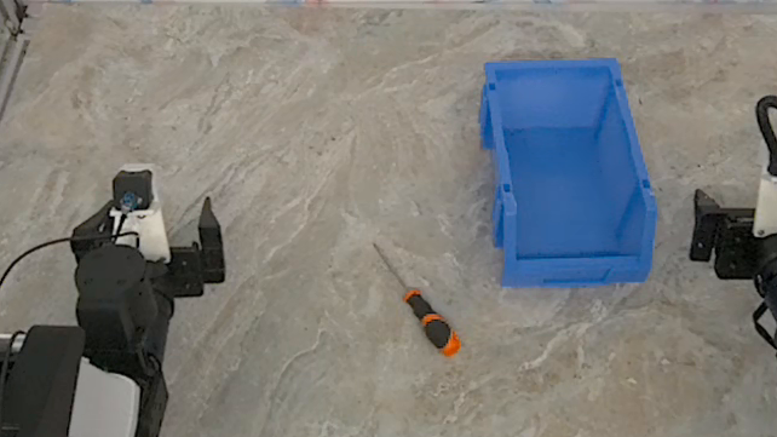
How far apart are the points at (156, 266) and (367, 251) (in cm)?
25.4
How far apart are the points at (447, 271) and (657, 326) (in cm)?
22.7
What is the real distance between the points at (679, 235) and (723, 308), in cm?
9.4
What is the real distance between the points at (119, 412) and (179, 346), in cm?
26.4
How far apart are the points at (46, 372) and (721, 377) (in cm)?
67.3
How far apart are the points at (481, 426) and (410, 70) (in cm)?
45.7
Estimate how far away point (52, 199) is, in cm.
103.8
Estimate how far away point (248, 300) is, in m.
0.960
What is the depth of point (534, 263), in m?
0.927
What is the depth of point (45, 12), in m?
1.230
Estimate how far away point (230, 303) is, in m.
0.960
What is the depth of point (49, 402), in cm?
49.0
